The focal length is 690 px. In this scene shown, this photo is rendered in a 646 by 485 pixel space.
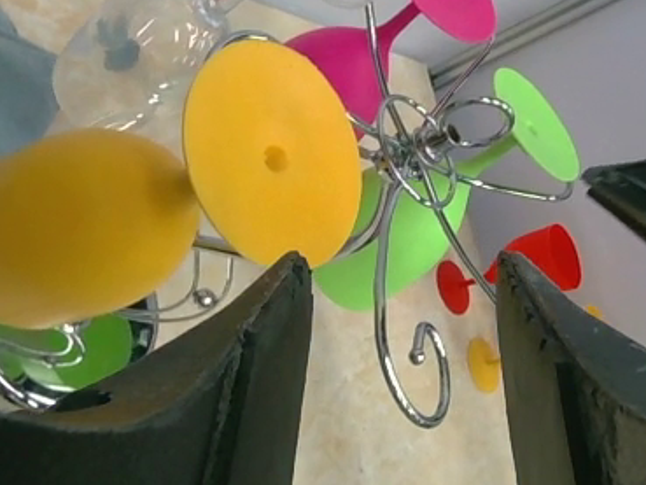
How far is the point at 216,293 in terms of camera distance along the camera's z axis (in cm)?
62.2

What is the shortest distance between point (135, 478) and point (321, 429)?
630 mm

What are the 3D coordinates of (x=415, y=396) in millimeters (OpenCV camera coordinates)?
(107, 174, 789)

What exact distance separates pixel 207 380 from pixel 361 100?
0.327 metres

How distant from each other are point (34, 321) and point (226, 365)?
0.235 m

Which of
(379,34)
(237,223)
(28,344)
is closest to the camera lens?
(237,223)

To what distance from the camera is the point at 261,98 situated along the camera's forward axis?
21.8 centimetres

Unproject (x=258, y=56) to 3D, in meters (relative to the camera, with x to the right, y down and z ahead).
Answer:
(-0.020, -0.059, 0.217)

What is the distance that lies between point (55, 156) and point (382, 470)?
544mm

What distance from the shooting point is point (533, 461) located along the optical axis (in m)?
0.107

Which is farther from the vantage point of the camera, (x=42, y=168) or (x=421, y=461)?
(x=421, y=461)

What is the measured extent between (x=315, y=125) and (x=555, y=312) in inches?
5.82

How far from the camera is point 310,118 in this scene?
0.236 metres

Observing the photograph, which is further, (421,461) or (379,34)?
(421,461)

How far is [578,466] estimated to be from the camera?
7.9cm

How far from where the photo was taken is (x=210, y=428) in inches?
3.10

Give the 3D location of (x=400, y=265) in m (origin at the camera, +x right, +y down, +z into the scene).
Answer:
(0.047, 0.013, 0.417)

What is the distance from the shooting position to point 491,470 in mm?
854

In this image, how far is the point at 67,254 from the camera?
0.868 feet

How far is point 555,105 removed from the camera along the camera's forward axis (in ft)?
3.190

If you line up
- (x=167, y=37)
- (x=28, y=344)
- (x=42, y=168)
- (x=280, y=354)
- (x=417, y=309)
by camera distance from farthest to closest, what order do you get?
(x=417, y=309), (x=28, y=344), (x=167, y=37), (x=42, y=168), (x=280, y=354)

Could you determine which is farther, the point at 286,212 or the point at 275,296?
the point at 286,212

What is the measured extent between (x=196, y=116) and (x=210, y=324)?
0.335 feet
